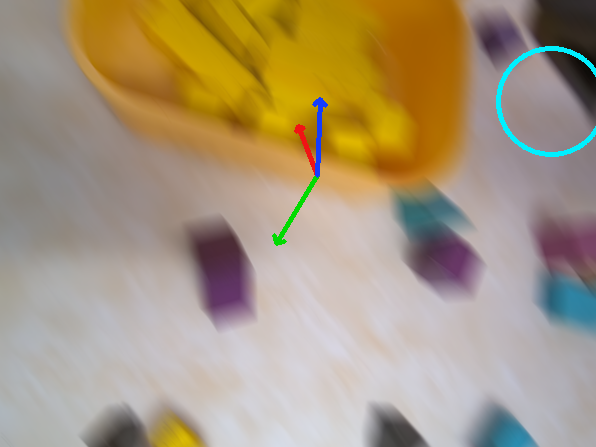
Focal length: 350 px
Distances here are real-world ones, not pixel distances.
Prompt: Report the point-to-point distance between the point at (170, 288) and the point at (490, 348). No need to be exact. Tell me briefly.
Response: Straight line: 0.26m.

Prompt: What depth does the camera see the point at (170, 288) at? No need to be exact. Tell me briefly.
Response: The depth is 0.22m.

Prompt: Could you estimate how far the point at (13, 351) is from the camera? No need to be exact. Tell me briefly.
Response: I'd say 0.18m.

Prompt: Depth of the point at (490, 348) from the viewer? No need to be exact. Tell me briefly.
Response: 0.30m from the camera.

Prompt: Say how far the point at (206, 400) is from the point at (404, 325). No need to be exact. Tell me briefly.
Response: Straight line: 0.16m.

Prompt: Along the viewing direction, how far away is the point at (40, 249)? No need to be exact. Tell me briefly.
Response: Roughly 0.20m from the viewpoint.

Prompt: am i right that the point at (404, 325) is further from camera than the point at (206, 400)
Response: Yes.

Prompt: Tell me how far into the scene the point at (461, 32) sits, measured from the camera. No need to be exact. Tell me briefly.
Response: Roughly 0.27m from the viewpoint.

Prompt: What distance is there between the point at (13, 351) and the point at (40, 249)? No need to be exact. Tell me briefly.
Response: Around 0.06m, point to point.

